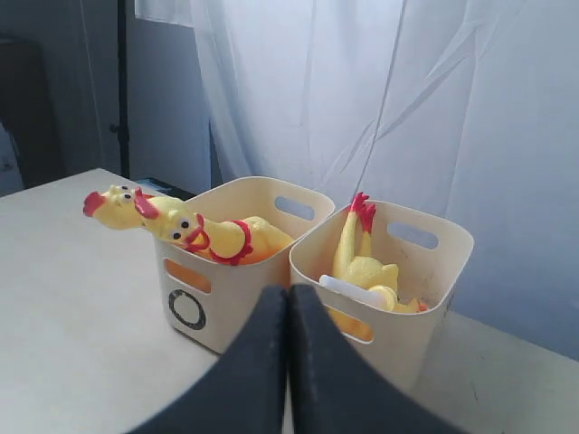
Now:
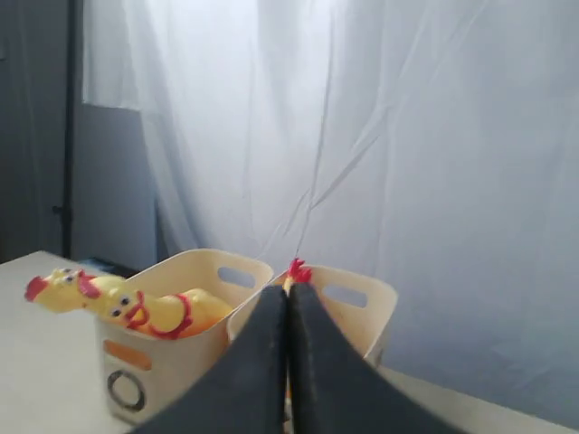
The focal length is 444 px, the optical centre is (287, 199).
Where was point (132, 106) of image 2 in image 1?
[185, 21]
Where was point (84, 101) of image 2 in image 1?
[136, 16]
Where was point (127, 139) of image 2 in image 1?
[182, 58]
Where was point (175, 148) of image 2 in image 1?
[233, 68]
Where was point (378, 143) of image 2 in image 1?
[464, 66]
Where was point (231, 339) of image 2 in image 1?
[293, 269]
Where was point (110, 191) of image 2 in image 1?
[165, 112]
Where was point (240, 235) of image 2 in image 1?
[297, 164]
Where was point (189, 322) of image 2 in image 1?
[250, 249]
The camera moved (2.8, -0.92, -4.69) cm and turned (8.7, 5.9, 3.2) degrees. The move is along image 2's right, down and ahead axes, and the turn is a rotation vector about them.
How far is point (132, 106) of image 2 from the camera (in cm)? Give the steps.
Match in image 1: (185, 21)
Lens distortion: small
With the camera's turn undone = (185, 21) rotated by (-8.7, -5.9, -3.2) degrees = (134, 98)
Parallax in y = 98 - 106 = -8 px, too small to triangulate
Depth ~ 108.2 cm
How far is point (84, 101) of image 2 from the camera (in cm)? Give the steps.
Match in image 1: (136, 16)
Lens distortion: small
With the camera's turn undone = (136, 16) rotated by (-8.7, -5.9, -3.2) degrees = (84, 95)
Parallax in y = 95 - 101 = -6 px, too small to triangulate
Depth ~ 114.8 cm
